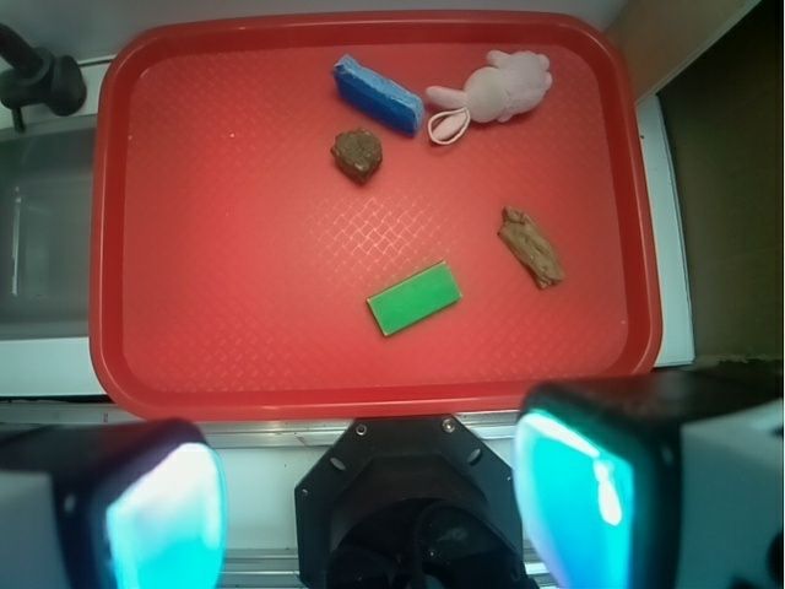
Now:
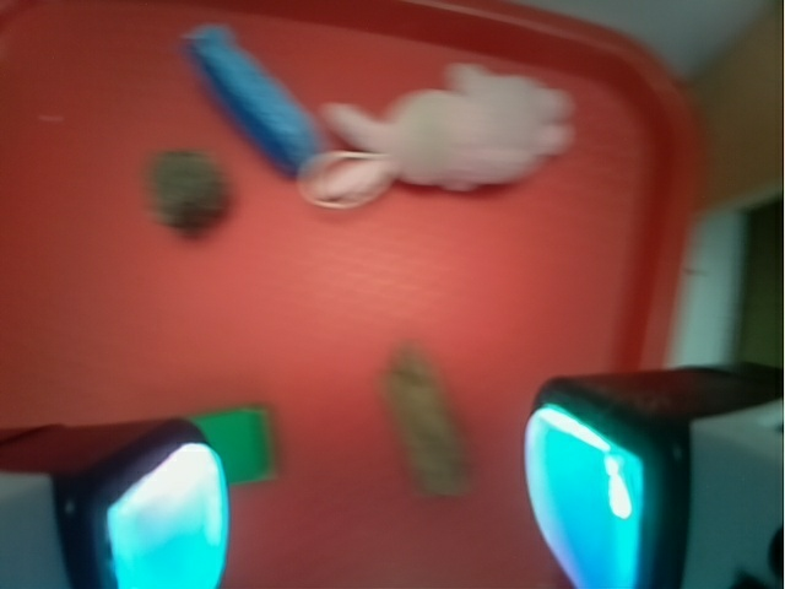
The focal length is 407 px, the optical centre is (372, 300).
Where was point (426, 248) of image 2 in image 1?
[497, 157]
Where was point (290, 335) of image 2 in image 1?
[439, 223]
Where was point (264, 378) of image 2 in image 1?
[432, 250]
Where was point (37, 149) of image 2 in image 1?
[240, 154]
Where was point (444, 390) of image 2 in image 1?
[531, 231]
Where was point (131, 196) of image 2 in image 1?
[318, 169]
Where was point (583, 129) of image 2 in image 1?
[560, 71]
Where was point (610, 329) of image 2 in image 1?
[607, 177]
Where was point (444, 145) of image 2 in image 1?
[498, 95]
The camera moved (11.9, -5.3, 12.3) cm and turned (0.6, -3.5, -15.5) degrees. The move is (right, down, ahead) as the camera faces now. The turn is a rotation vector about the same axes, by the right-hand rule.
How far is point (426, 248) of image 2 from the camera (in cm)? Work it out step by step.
Same point in image 1: (497, 157)
Lens distortion: small
Without the rotation = (497, 157) rotated by (-0.6, 3.5, 15.5) degrees = (558, 201)
Disparity in x = 558 - 426 = 132 px
Pixels from centre = 558 - 372 = 186 px
Depth = (focal length · move right - pixels from centre · move ahead) / disparity = (407 · 11.9 - 186 · 12.3) / 132 = (4843.3 - 2287.8) / 132 = 2555.5 / 132 = 19.4 cm
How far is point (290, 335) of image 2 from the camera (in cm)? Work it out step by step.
Same point in image 1: (439, 223)
Lens distortion: small
Without the rotation = (439, 223) rotated by (-0.6, 3.5, 15.5) degrees = (482, 251)
Disparity in x = 482 - 290 = 192 px
Pixels from centre = 482 - 372 = 110 px
Depth = (focal length · move right - pixels from centre · move ahead) / disparity = (407 · 11.9 - 110 · 12.3) / 192 = (4843.3 - 1353) / 192 = 3490.3 / 192 = 18.2 cm
